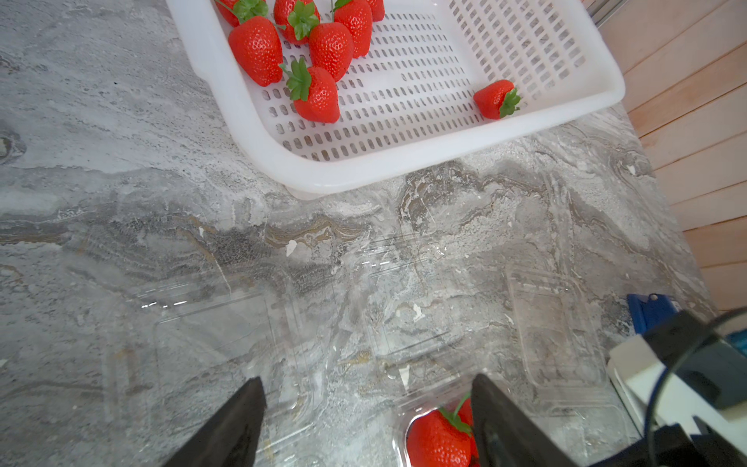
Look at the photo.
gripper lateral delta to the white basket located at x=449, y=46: 10.5 cm to the right.
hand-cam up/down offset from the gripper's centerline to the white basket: 14.2 cm up.
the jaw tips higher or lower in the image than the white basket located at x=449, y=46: Lower.
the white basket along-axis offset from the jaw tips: 33.4 cm.
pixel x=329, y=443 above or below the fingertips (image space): Below.
